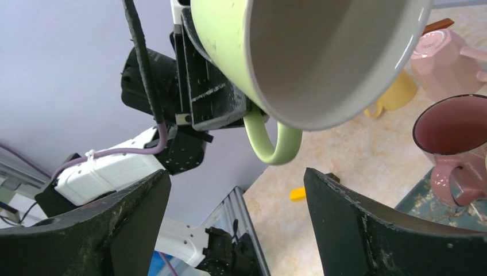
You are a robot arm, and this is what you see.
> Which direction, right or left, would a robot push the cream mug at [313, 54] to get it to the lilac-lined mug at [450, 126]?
right
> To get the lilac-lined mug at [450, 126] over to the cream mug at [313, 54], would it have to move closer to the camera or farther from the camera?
closer
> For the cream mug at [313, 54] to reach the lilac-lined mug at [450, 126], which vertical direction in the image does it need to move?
down
